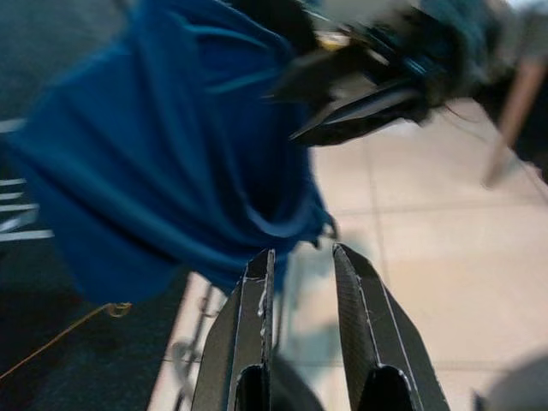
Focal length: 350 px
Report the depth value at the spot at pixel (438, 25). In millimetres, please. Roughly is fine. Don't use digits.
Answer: One hundred ninety-seven millimetres.
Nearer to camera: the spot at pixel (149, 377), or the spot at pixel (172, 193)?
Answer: The spot at pixel (172, 193).
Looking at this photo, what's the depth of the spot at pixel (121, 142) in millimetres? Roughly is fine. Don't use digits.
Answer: Three hundred fifty-eight millimetres.
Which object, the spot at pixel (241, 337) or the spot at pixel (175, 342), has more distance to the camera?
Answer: The spot at pixel (175, 342).
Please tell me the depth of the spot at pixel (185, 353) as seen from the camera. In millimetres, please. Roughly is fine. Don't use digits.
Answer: Nine hundred twenty-seven millimetres.
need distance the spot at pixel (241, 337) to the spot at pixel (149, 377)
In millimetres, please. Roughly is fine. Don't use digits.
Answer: Nine hundred ninety-eight millimetres.
